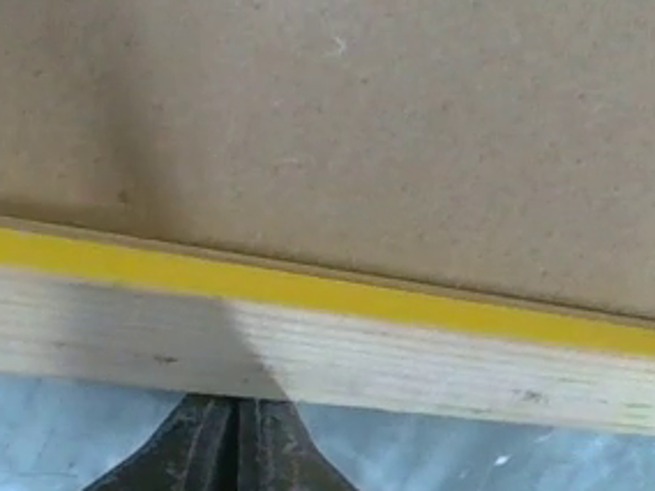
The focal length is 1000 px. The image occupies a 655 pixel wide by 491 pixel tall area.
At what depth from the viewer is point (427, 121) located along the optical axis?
0.413ft

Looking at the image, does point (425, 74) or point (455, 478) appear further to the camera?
point (455, 478)

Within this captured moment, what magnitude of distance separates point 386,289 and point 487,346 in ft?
0.057

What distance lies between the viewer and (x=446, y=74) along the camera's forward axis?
0.123 m

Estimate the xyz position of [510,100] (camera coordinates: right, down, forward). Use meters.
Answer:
(0.023, -0.018, 0.128)

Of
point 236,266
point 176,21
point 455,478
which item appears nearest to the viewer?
point 176,21

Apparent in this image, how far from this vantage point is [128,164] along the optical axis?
11.7cm

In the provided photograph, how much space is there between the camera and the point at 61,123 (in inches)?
4.40

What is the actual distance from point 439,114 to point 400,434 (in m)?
0.065

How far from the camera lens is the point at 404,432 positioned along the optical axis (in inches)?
6.65

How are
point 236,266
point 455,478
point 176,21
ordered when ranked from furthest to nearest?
1. point 455,478
2. point 236,266
3. point 176,21

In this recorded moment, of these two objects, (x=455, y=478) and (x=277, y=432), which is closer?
(x=277, y=432)

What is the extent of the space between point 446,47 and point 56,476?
0.286ft

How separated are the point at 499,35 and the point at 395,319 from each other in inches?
1.56

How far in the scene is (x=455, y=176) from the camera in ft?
0.435

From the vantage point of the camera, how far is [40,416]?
5.63 inches

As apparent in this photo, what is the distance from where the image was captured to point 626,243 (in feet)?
0.489

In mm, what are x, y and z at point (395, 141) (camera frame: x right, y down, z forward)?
(8, -13, 126)

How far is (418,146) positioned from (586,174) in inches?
1.05

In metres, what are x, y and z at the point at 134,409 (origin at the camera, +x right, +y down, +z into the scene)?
(-0.029, 0.025, 0.148)

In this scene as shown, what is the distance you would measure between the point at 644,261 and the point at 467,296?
0.029 meters

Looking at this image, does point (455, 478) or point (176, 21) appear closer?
point (176, 21)

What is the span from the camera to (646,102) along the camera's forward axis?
0.440ft
